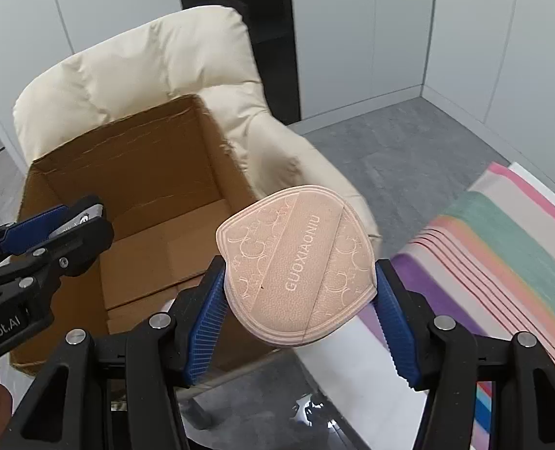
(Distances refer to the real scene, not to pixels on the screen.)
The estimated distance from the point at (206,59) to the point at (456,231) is 51.6 centimeters.
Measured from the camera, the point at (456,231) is 38.6 centimeters away.
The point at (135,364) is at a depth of 6.2 centimeters.
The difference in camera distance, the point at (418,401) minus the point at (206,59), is -21.0 centimeters.
